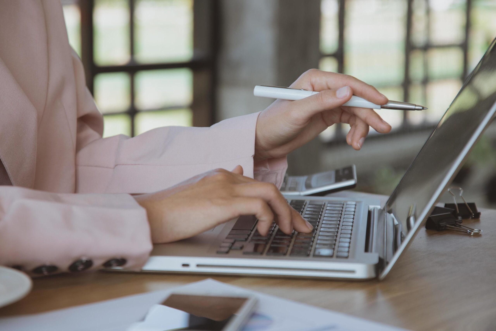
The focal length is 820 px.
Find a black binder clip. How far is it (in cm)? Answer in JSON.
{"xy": [448, 222], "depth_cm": 69.8}
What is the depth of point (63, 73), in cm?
82.3
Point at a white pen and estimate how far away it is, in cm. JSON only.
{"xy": [351, 103], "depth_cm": 71.9}
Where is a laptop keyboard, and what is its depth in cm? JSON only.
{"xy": [298, 240], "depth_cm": 60.9}
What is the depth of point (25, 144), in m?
0.748
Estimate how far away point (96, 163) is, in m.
0.815
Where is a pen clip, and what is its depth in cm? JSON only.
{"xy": [283, 87], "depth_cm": 76.5}
